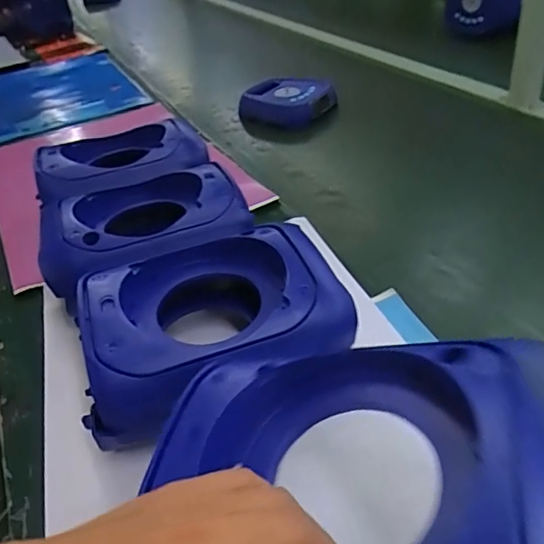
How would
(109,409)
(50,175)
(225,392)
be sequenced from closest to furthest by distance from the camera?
(225,392) < (109,409) < (50,175)

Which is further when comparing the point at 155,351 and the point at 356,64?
the point at 356,64

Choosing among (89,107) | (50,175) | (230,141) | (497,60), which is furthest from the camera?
(497,60)

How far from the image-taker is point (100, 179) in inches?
26.48

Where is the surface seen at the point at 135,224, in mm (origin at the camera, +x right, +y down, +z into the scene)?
(-168, -58, 650)

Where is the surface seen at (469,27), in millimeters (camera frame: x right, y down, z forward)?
(575, -711, 1539)

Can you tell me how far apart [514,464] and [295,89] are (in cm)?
99.2

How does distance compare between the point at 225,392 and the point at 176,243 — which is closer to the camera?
the point at 225,392

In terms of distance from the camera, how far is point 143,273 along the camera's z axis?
495 mm

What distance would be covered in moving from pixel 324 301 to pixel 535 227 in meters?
1.135

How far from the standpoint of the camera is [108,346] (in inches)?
16.06

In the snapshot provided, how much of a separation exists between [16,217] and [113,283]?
767 millimetres

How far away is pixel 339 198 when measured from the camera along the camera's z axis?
0.768m

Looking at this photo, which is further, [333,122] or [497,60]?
[497,60]

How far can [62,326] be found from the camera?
2.040 ft

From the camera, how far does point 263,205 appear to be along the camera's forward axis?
2.517ft

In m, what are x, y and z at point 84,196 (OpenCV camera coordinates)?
(-0.218, -0.088, 0.616)

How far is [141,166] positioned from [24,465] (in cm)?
37.5

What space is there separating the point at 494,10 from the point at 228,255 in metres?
1.362

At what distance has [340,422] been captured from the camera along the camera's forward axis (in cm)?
42.5

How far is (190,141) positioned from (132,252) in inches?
10.27

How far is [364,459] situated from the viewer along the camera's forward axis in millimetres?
421

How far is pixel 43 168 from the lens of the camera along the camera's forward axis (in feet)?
2.213
